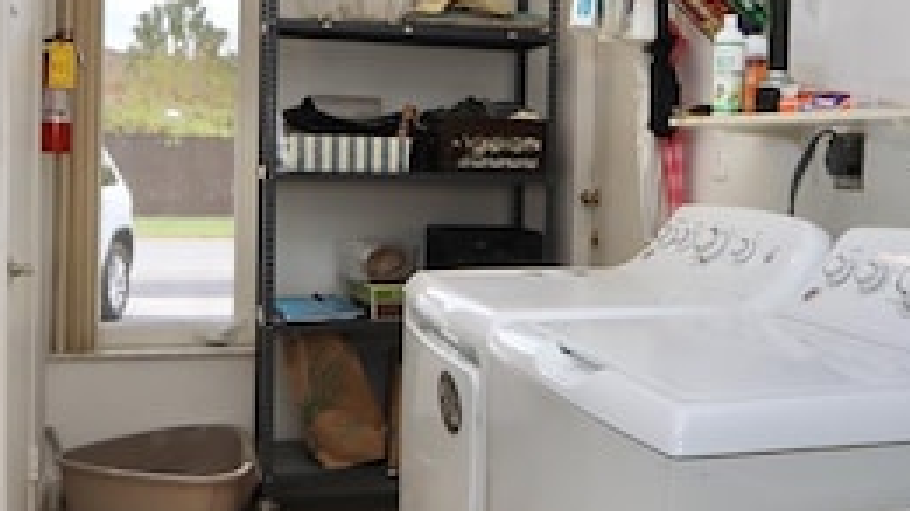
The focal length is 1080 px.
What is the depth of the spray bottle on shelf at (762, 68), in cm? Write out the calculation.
Endpoints: (756, 34), (762, 111)
Physical size ≈ 15.9 cm
Size in pixels = sqrt((762 - 756)^2 + (111 - 34)^2) = 77 px
Distance from the camera = focal length * physical size / size in pixels = 1080 * 15.9 / 77 = 223.0 cm
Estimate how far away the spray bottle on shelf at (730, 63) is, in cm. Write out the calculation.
Endpoints: (729, 13), (727, 114)
Physical size ≈ 20.4 cm
Size in pixels = sqrt((729 - 727)^2 + (114 - 13)^2) = 101 px
Distance from the camera = focal length * physical size / size in pixels = 1080 * 20.4 / 101 = 218.1 cm
